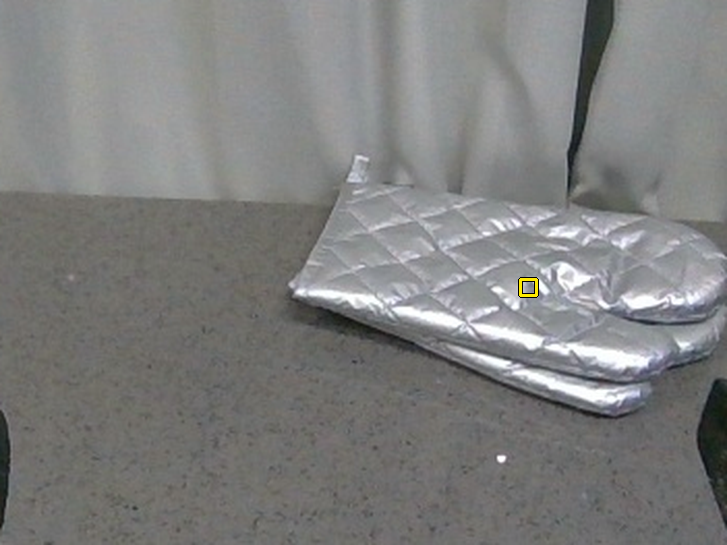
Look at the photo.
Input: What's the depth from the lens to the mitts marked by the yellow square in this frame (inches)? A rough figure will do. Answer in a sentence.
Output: As far as I can tell, the mitts marked by the yellow square is 20 inches from the camera.
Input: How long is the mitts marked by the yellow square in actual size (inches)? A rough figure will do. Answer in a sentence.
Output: From one end to the other, the mitts marked by the yellow square is roughly 10 inches.
